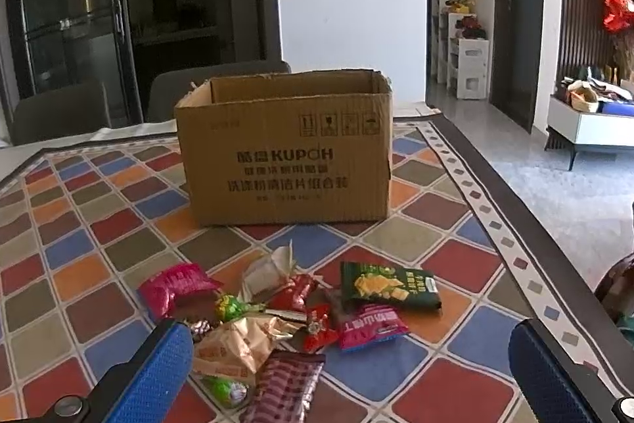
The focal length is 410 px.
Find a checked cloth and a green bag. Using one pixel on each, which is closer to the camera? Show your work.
Checked cloth: at (82, 263), depth ~ 40.0 cm
Green bag: at (387, 286), depth ~ 33.3 cm
Compare the depths: 33.3 < 40.0
Closer to the camera: green bag
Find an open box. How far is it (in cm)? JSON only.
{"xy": [286, 158], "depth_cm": 41.9}
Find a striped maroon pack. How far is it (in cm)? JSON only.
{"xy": [282, 401], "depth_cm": 24.8}
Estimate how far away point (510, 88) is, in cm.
334.2
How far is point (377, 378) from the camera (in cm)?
27.6
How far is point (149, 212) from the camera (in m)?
0.503
